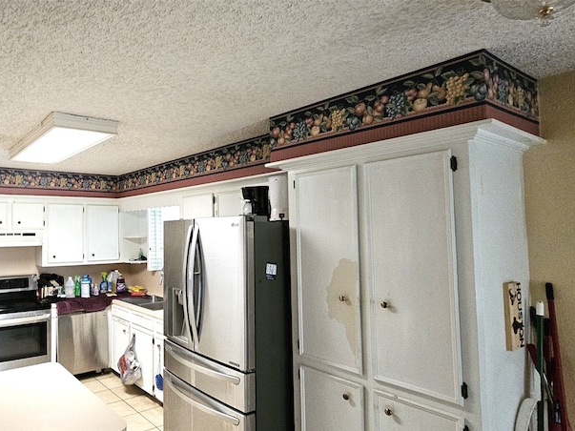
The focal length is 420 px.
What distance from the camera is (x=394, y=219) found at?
2.01m

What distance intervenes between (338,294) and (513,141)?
113 centimetres

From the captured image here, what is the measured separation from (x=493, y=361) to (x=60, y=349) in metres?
4.31

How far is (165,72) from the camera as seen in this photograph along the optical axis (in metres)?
1.90

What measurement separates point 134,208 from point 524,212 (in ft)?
13.2

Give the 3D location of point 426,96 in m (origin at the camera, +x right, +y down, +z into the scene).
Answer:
(0.64, -0.55, 1.94)

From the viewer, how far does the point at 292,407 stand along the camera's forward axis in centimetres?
255

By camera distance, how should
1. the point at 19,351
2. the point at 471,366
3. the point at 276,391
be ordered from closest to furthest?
1. the point at 471,366
2. the point at 276,391
3. the point at 19,351

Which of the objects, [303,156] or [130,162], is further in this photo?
[130,162]

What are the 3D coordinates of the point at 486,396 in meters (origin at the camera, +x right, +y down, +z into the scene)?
(0.82, 0.75, 1.75)

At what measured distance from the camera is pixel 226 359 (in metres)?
2.45

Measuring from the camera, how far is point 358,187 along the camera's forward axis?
7.17ft

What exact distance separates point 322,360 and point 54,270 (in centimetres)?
402

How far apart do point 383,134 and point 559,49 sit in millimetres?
794

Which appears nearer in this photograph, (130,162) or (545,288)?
(545,288)

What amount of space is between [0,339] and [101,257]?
4.28 feet

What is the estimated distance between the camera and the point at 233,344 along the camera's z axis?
7.90 ft

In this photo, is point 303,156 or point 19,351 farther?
point 19,351

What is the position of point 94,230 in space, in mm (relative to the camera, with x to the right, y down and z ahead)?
(-2294, 176, 5012)

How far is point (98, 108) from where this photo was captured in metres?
2.40

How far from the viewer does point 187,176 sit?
404cm

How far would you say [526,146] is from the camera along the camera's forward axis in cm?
209

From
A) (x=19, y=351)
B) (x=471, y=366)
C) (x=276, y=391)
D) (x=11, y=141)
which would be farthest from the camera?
(x=19, y=351)
